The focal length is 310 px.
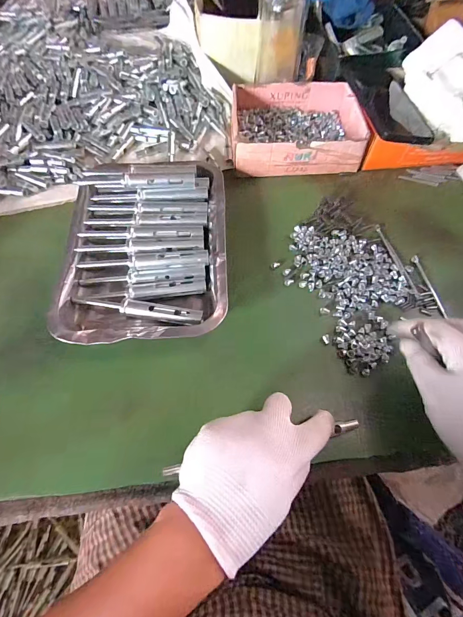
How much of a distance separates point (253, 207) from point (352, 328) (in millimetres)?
201

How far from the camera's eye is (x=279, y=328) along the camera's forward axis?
0.351 metres

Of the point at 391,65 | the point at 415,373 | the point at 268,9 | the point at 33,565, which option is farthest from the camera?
the point at 33,565

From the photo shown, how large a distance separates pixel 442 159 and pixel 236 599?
0.574 m

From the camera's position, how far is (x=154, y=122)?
484 mm

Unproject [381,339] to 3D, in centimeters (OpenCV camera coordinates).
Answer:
(15.9, 3.3, 33.2)

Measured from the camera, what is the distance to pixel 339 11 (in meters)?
0.468

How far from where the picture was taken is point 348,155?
1.354 feet

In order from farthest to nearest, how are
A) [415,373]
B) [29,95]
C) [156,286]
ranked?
[29,95] → [156,286] → [415,373]

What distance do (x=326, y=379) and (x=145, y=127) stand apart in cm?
44.6

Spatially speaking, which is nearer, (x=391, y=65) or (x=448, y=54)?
(x=448, y=54)

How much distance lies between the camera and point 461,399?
0.799ft

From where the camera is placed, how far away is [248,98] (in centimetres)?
46.0

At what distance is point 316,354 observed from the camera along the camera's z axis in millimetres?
336

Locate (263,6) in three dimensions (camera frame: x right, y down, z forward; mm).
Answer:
(40, -382, 397)

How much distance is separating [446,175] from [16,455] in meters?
0.601

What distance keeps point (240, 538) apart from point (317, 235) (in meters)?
0.321

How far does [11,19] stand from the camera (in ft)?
1.980

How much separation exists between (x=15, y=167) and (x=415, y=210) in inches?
21.76

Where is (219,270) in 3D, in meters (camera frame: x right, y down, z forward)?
(-0.013, -0.041, 0.343)

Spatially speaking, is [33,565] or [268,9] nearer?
[268,9]

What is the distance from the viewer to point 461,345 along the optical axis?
0.832ft

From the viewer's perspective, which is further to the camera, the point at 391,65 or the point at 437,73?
the point at 391,65
